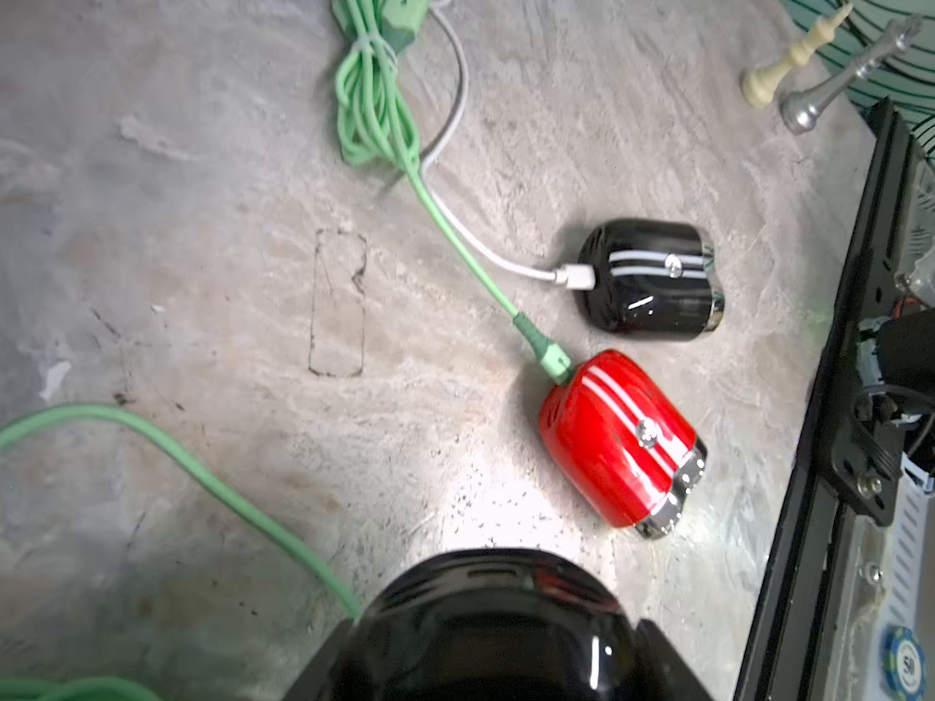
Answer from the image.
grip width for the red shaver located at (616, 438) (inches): 2.6
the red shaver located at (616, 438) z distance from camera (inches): 6.5
